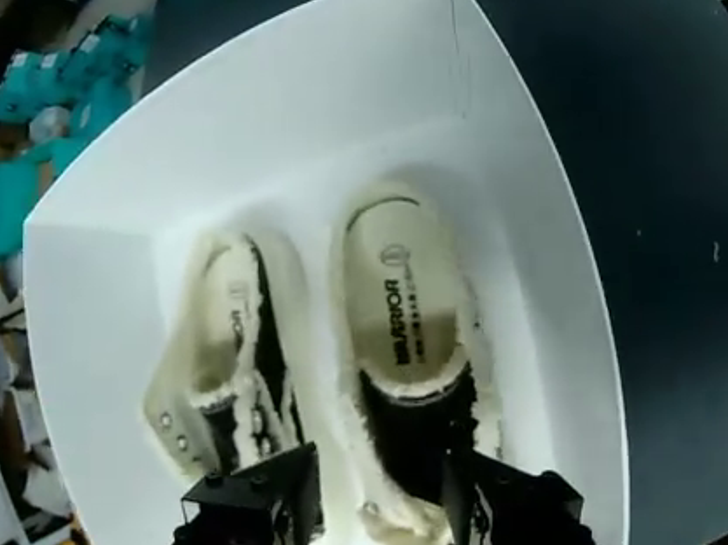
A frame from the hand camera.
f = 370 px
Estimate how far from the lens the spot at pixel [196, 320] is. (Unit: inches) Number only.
9.6
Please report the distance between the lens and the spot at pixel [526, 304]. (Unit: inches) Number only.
8.7
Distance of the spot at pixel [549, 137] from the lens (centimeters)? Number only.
9.7
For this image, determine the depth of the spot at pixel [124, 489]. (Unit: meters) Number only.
0.185
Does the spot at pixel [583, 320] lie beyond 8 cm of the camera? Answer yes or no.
yes
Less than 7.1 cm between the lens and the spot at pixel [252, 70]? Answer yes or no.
no
